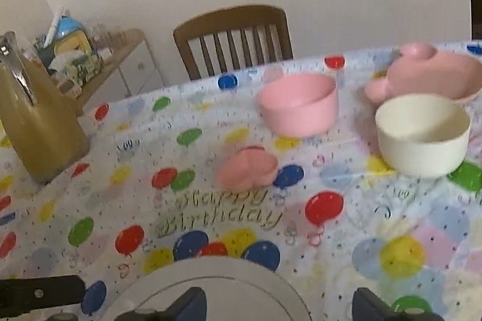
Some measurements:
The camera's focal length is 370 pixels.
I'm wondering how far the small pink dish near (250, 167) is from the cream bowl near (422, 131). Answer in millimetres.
221 millimetres or so.
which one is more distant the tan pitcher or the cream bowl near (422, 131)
Looks like the tan pitcher.
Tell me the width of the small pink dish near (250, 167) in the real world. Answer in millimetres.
Best guess: 79 millimetres.
